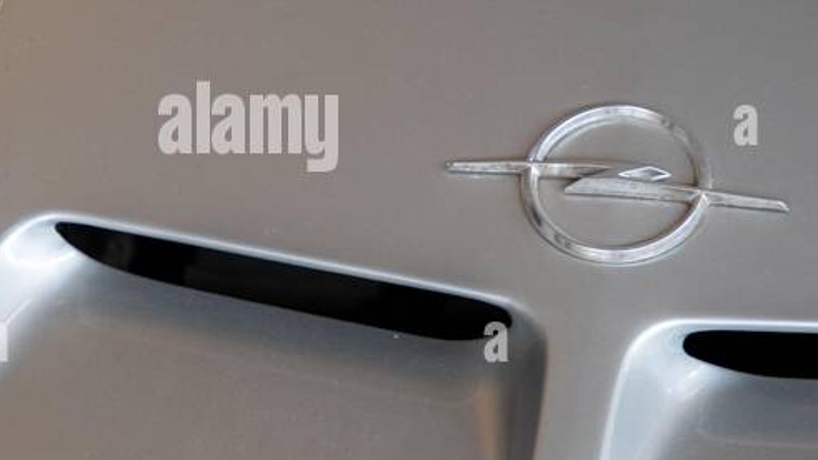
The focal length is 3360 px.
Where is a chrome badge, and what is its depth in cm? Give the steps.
Pixel: (622, 180)
Endpoints: (443, 164), (787, 207)
Span in pixels = √((787 − 443)² + (207 − 164)²) = 347 px
Actual span ≈ 13.9 cm
Distance = focal length × actual span / span in pixels = 3360 × 13.9 / 347 = 134.6 cm
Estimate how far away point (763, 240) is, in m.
1.343
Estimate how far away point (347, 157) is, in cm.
138.1
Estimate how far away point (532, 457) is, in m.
1.328
